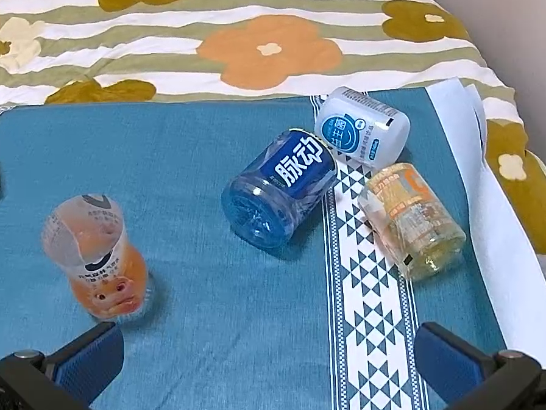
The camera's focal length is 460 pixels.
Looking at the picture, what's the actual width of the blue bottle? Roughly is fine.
0.06m.
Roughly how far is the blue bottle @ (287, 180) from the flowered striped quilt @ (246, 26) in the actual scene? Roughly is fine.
0.72m.
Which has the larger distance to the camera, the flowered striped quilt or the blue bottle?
The flowered striped quilt.
